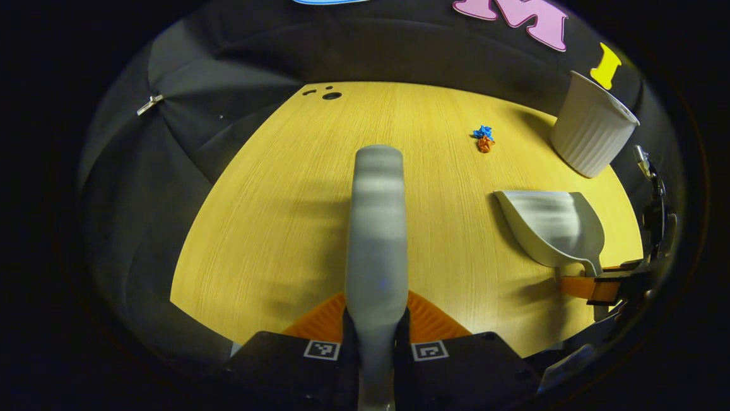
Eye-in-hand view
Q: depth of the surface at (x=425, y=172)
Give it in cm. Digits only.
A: 29.7
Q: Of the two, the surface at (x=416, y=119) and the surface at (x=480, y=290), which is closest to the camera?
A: surface at (x=480, y=290)
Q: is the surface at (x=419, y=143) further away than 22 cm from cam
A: Yes
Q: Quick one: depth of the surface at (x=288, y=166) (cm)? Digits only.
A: 31.6
